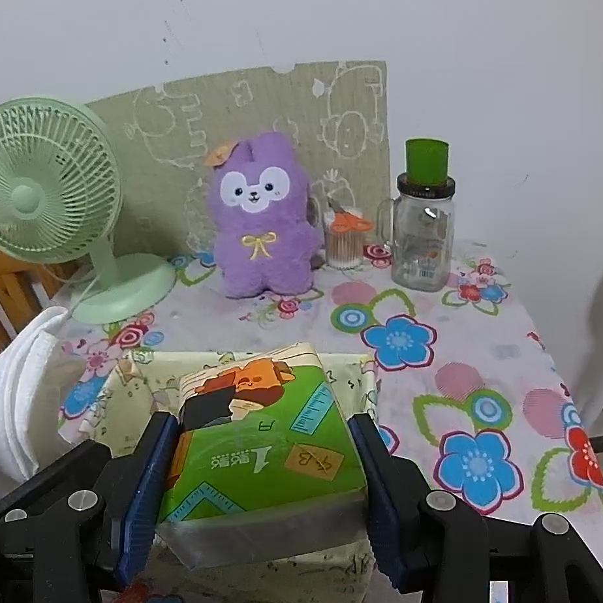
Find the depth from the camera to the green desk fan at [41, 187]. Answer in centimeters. 37.2 cm
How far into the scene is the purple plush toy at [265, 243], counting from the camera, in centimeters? 49.2 cm
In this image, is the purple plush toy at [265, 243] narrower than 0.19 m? Yes
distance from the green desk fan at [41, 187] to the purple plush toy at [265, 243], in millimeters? 276 mm
